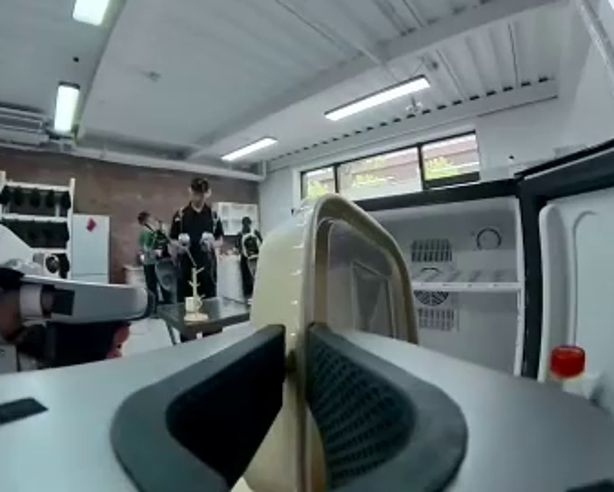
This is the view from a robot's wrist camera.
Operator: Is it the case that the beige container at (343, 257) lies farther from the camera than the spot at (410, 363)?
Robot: Yes.
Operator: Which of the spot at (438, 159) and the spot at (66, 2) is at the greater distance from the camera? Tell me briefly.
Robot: I think the spot at (438, 159).
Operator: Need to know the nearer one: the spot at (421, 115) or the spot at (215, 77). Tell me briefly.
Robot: The spot at (215, 77) is nearer.
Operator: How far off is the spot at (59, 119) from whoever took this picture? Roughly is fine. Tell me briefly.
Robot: 2.2 m.
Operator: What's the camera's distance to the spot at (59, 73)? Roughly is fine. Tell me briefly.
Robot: Looks like 1.9 m.
